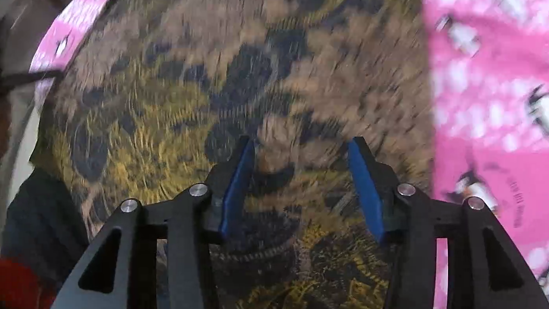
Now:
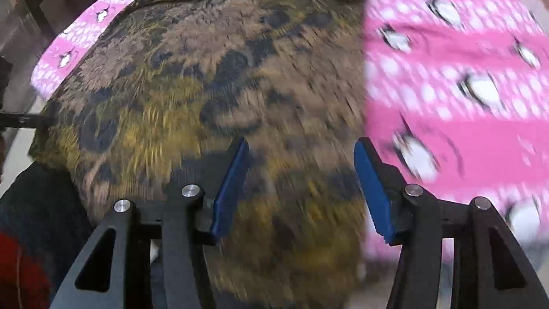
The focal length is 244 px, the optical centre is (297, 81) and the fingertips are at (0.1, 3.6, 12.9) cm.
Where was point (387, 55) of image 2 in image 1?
[453, 57]
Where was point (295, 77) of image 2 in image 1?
[339, 93]
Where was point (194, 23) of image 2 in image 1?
[199, 0]
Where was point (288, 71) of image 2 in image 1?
[329, 83]
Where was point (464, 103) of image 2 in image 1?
[531, 130]
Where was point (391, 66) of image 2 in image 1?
[458, 75]
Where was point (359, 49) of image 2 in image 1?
[421, 47]
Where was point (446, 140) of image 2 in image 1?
[510, 180]
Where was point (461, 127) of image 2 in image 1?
[526, 163]
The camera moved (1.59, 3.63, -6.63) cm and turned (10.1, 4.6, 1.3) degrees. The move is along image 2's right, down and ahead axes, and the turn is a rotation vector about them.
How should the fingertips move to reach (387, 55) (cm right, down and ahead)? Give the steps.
Same point in image 1: (453, 57)
Lens distortion: noticeable, but triangulation still works here
With the camera's turn undone = (453, 57) rotated by (-10.1, -4.6, -1.3) degrees = (426, 97)
Shift in y = 97 − 55 = 42 px
Pixels from centre = 97 − 81 = 16 px
Depth = (focal length × move down − pixels from centre × move ahead) ÷ shift = (244 × 3.63 − 16 × (-6.63)) ÷ 42 = (885.72 − (-106.08)) ÷ 42 = 991.8 ÷ 42 = 23.6 cm
Right of the camera ≈ 9.1 cm
Down from the camera ≈ -2.6 cm
From the fingertips = (right, down, depth) − fingertips = (9.1, -2.6, 23.6) − (0.1, 3.6, 12.9) = (9.0, -6.2, 10.7) cm
Between the fingers? no
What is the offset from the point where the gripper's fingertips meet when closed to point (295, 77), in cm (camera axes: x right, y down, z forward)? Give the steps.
Same point in image 1: (339, 93)
Lens distortion: small
With the camera's turn undone = (339, 93) rotated by (-10.1, -4.6, -1.3) degrees = (321, 136)
Shift in y = 136 − 77 = 59 px
Pixels from centre = 136 − 81 = 55 px
Depth = (focal length × move down − pixels from centre × move ahead) ÷ shift = (244 × 3.63 − 55 × (-6.63)) ÷ 59 = (885.72 − (-364.65)) ÷ 59 = 1250.37 ÷ 59 = 21.2 cm
Right of the camera = (x − centre x) × depth ÷ focal length = (295 − 297) × 21.2 ÷ 244 = -0.2 cm
Down from the camera = (y − centre y) × depth ÷ focal length = (77 − 81) × 21.2 ÷ 244 = -0.3 cm
From the fingertips = (right, down, depth) − fingertips = (-0.2, -0.3, 21.2) − (0.1, 3.6, 12.9) = (-0.3, -3.9, 8.3) cm
Between the fingers? no
